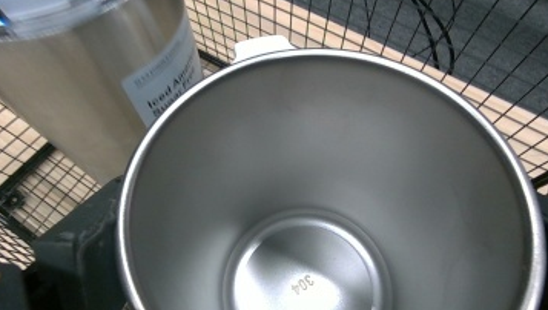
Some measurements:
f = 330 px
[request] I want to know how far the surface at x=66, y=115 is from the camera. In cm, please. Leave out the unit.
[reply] 13.0
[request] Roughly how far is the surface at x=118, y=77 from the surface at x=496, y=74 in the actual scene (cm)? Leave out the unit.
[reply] 129.1
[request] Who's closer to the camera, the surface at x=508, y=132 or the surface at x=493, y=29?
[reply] surface at x=508, y=132
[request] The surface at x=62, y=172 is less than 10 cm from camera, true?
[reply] Nope.
